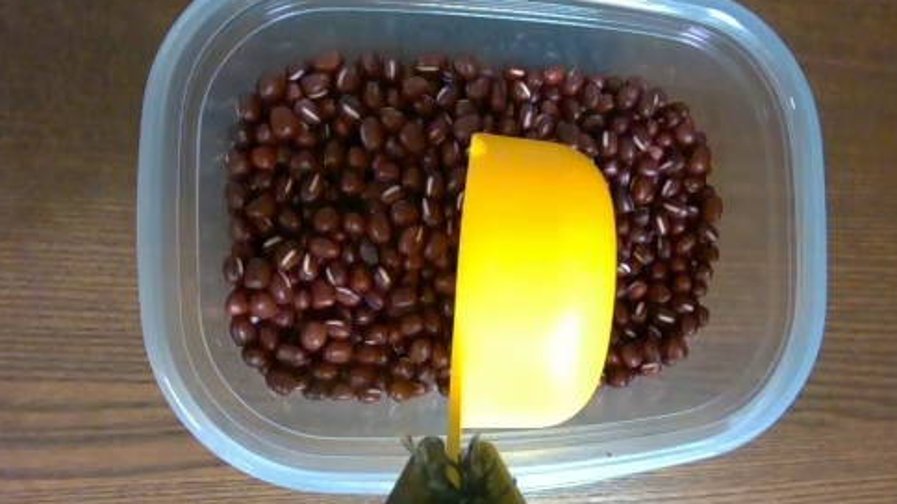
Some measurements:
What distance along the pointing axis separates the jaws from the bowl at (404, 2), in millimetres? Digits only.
77
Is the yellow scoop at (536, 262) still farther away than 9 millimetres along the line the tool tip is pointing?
Yes.
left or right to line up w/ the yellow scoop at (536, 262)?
right
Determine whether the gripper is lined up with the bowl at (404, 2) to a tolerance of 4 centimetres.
No.
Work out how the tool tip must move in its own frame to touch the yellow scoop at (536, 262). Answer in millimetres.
12 right; 27 up; 20 forward
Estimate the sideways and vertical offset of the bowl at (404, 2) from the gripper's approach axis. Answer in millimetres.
14 left; 65 up
